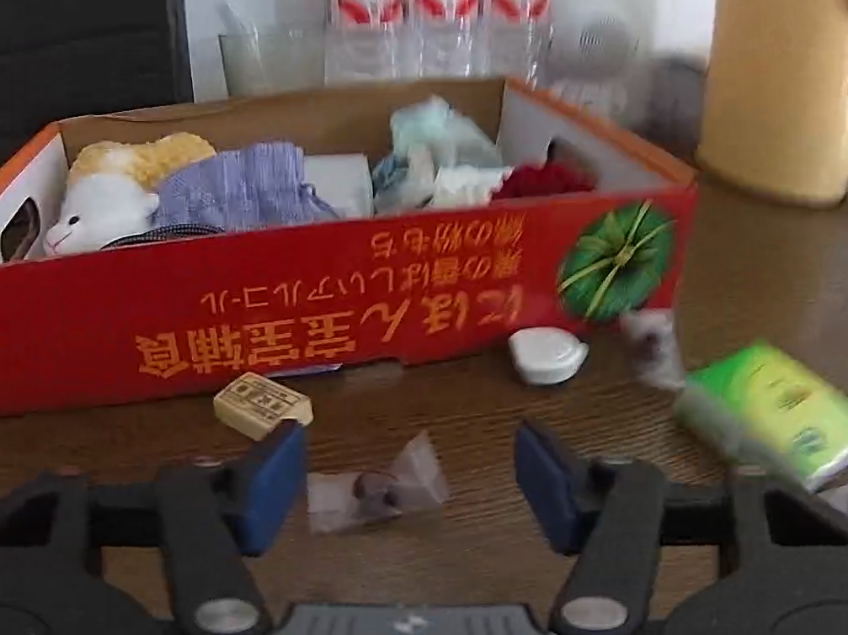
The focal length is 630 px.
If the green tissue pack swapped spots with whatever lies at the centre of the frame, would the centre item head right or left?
right
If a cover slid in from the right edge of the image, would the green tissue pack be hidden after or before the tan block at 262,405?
before
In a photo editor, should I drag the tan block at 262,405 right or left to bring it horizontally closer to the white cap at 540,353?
right
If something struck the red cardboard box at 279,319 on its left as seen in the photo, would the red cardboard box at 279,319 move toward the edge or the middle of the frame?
the middle
